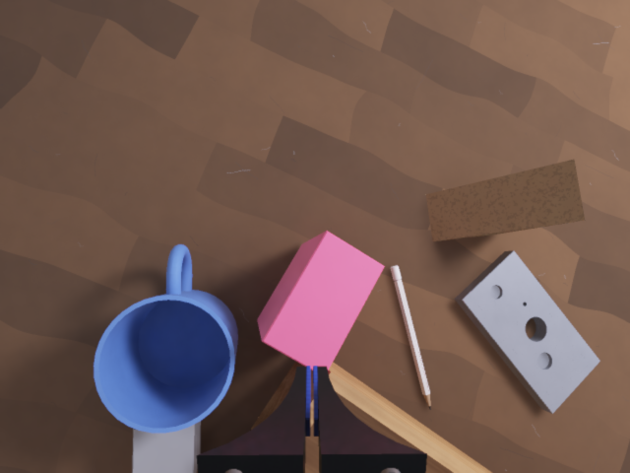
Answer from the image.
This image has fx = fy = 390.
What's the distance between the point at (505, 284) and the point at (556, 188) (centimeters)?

11.2

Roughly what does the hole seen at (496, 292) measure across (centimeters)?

1.4

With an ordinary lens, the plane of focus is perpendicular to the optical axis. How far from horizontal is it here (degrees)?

11

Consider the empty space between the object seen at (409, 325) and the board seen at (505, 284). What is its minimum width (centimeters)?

5.1

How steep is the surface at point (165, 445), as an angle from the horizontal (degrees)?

0

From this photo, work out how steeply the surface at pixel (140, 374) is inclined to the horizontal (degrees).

90

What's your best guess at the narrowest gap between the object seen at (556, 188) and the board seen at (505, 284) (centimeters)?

1.9

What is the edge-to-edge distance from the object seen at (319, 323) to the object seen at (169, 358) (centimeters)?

1.9

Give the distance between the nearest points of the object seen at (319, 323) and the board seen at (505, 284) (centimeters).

12.0

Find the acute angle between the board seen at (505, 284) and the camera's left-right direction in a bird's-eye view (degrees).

51

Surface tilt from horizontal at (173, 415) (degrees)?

90

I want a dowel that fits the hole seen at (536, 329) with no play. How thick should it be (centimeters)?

2.5

